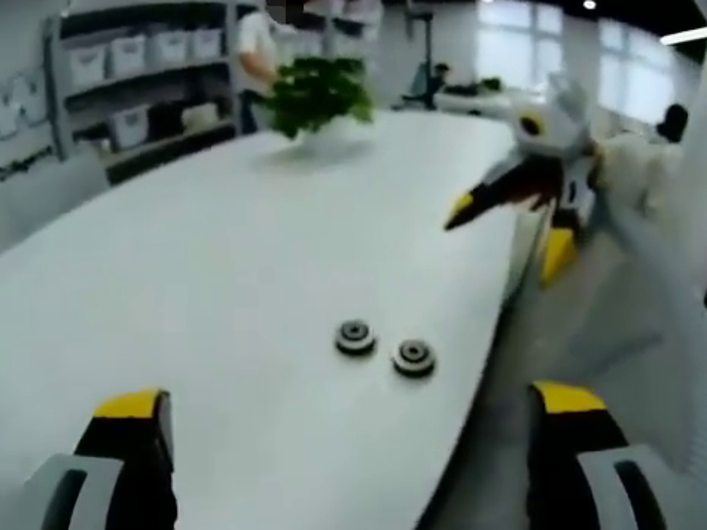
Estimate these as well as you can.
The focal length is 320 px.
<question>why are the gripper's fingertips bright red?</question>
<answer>they're not red, they're yellow</answer>
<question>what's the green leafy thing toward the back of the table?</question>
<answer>a plant</answer>
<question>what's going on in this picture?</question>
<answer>a robot gripper is over a white table with two small round metallic-looking parts and a plant on it, with another gripper off to the right and shelves and people in the background.</answer>
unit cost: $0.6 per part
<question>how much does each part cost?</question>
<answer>$0.6</answer>
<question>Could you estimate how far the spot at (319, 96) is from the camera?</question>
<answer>80.1 cm.</answer>
